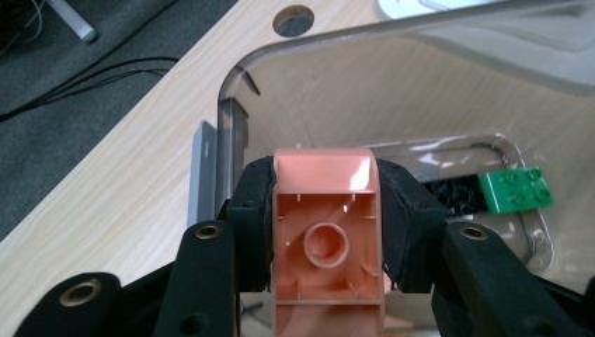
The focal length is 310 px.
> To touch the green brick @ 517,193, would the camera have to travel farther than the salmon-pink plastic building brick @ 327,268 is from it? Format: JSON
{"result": "yes"}
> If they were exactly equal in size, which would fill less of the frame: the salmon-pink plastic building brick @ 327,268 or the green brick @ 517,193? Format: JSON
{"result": "the green brick"}
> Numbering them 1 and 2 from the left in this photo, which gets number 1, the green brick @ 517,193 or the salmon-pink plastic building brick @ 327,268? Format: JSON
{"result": "the salmon-pink plastic building brick"}
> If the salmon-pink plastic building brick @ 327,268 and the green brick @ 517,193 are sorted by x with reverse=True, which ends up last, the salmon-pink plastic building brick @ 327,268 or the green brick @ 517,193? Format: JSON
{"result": "the salmon-pink plastic building brick"}
